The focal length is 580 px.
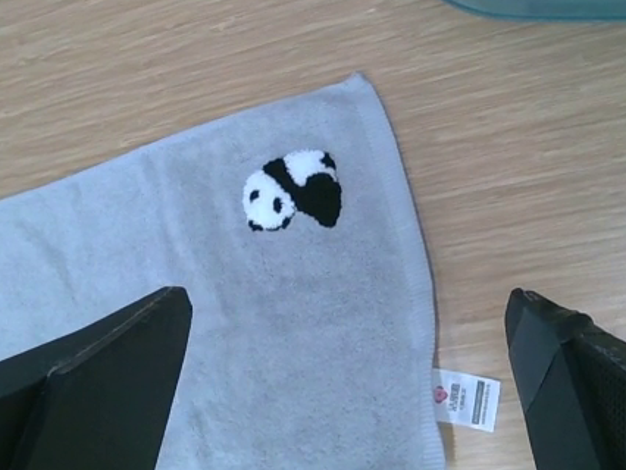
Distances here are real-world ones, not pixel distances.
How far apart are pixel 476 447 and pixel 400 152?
0.583 feet

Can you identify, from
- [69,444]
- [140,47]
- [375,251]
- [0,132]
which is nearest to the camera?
[69,444]

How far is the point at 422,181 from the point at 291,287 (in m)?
0.10

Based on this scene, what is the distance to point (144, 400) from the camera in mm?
125

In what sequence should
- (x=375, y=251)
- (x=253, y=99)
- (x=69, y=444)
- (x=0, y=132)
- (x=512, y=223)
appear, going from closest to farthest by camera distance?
(x=69, y=444) → (x=512, y=223) → (x=375, y=251) → (x=253, y=99) → (x=0, y=132)

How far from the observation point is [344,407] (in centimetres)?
34.8

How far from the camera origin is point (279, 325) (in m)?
0.36

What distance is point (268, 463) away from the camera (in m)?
0.36

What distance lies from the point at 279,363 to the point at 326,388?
3.4 cm

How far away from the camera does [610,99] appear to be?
0.31 m

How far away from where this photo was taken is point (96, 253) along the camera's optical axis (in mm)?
409

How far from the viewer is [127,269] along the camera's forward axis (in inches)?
15.77

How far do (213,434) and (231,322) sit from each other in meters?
0.07

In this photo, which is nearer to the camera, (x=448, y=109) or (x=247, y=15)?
(x=448, y=109)

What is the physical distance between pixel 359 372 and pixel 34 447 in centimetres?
27.5

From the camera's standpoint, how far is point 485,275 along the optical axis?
32.5cm

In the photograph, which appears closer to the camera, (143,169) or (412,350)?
(412,350)

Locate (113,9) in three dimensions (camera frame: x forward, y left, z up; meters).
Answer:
(0.417, 0.141, 0.160)

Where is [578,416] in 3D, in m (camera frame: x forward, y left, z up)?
(0.102, -0.049, -0.033)

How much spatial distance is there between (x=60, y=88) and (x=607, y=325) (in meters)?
0.40

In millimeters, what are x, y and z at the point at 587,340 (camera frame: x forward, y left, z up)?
(106, -52, -20)

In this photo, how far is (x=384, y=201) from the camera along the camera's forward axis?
0.35 metres

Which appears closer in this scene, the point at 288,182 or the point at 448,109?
the point at 448,109
